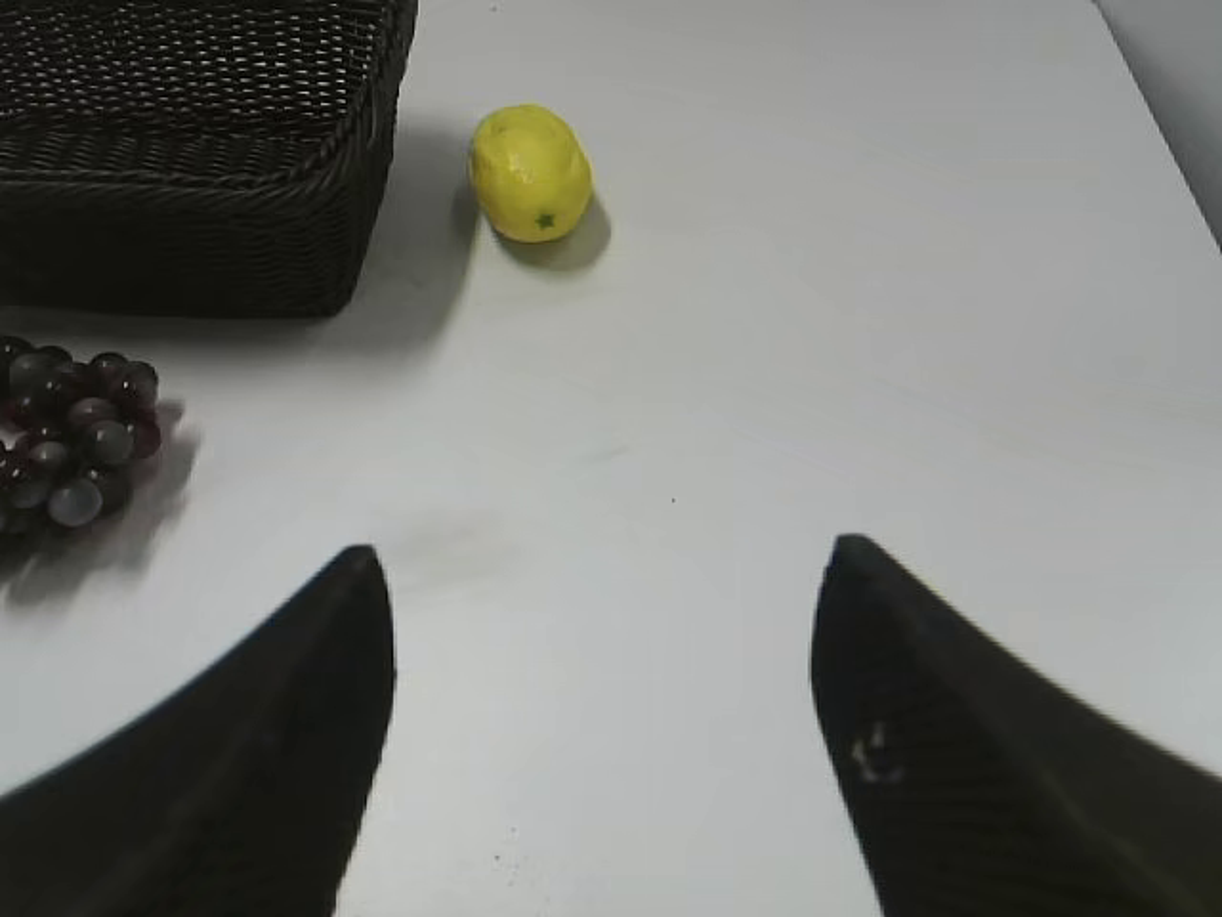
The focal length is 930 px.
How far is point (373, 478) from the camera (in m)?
0.43
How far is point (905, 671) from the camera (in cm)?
9.5
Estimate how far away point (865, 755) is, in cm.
10.6
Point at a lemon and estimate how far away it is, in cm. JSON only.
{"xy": [531, 172], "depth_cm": 47.6}
